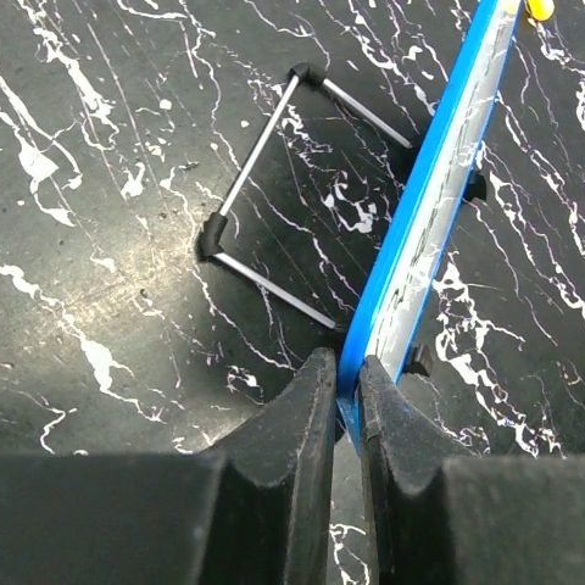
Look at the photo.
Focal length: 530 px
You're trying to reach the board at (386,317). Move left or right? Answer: right
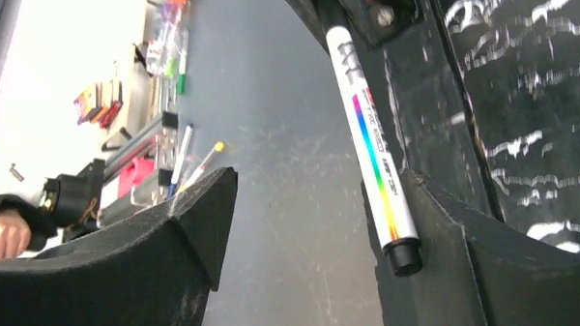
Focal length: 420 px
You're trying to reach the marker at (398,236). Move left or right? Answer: right
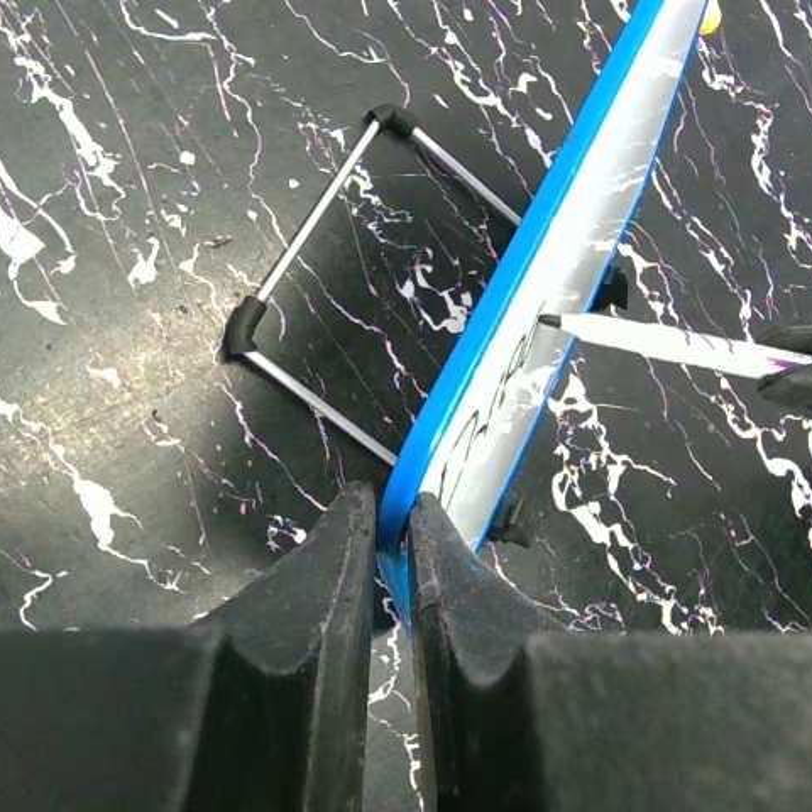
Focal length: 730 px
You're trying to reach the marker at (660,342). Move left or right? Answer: right
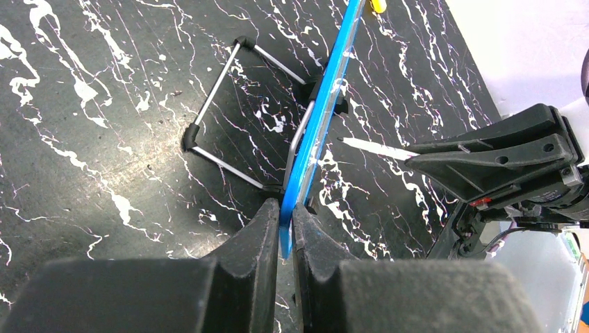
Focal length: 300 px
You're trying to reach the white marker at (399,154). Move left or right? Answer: right
